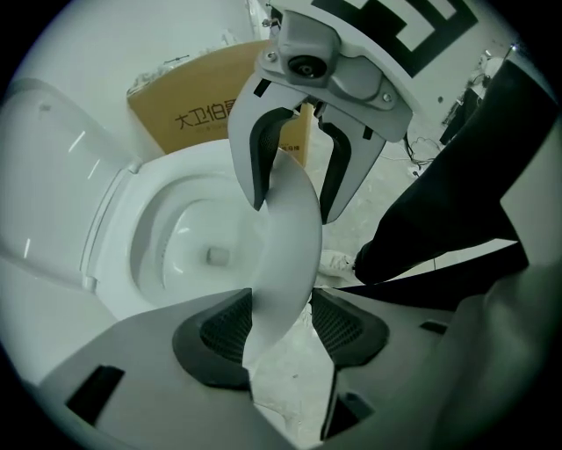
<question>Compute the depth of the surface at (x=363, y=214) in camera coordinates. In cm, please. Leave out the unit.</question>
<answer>65.0</answer>
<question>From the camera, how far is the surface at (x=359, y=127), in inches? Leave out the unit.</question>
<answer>3.1</answer>
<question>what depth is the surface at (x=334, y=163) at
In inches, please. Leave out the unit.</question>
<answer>4.3</answer>
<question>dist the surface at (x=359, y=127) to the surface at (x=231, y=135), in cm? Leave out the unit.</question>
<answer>10.5</answer>
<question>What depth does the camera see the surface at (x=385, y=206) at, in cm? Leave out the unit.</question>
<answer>66.4</answer>
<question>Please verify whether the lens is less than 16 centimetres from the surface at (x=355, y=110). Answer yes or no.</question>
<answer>yes</answer>
